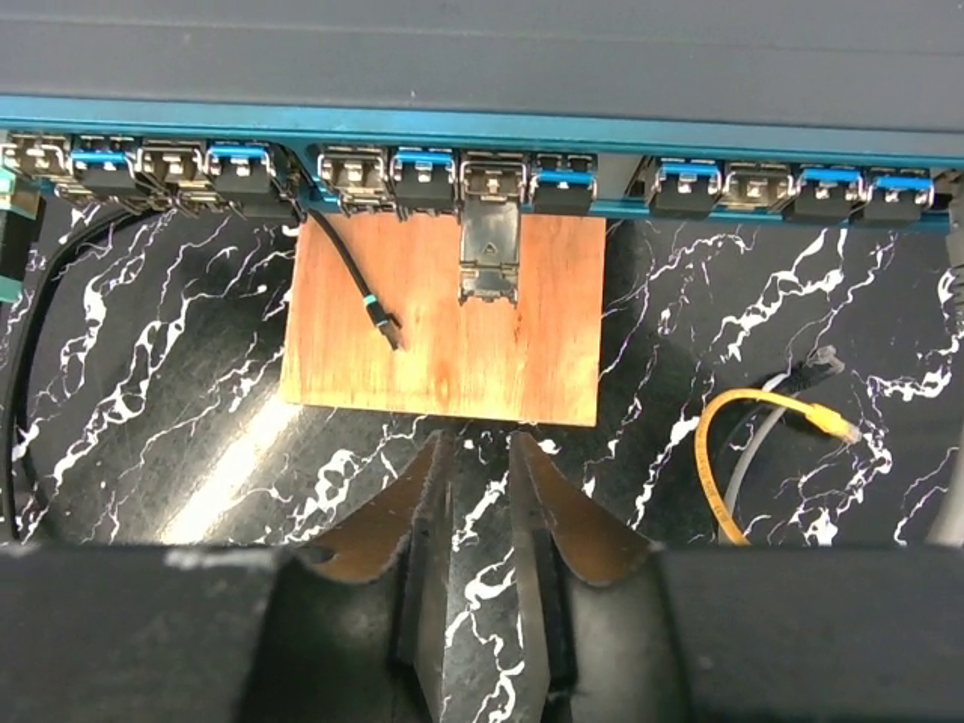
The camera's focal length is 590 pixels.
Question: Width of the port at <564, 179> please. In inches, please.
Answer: 0.5 in

